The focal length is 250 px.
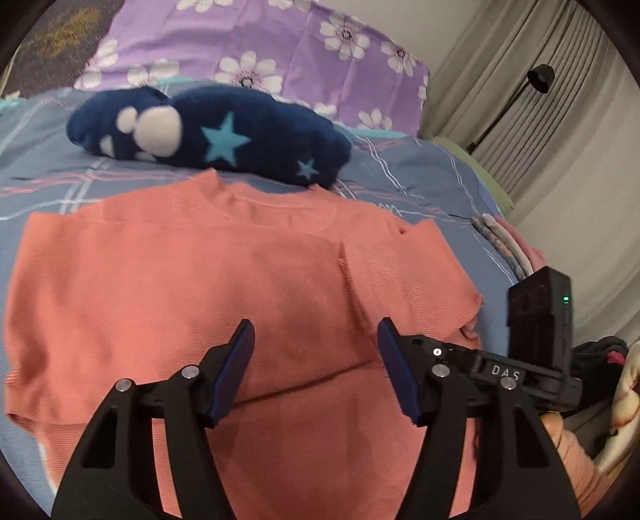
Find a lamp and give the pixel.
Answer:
(540, 78)

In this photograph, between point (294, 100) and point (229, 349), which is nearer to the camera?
point (229, 349)

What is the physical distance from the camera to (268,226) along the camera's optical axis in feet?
0.641

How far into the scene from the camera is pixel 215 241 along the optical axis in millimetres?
160

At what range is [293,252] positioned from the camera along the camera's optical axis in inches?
7.52

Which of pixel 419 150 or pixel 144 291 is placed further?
pixel 419 150

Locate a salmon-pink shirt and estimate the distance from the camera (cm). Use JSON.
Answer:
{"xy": [192, 280], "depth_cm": 13.3}

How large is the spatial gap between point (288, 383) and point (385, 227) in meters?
0.202

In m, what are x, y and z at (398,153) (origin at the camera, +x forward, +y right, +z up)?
(0.675, 0.247, 0.326)

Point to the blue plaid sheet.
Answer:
(60, 176)

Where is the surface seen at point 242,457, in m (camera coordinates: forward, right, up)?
(0.088, -0.037, -0.097)

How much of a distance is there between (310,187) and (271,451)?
0.251 m

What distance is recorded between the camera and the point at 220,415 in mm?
64

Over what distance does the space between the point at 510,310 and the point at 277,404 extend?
22.7 centimetres

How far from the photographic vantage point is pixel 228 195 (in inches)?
7.62

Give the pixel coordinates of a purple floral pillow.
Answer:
(260,40)

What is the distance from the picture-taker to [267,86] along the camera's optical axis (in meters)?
0.679

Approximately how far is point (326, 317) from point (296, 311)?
0.022 meters

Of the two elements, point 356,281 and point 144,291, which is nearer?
point 144,291

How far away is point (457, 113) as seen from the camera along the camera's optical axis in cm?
108.0

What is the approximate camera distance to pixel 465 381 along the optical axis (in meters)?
0.067
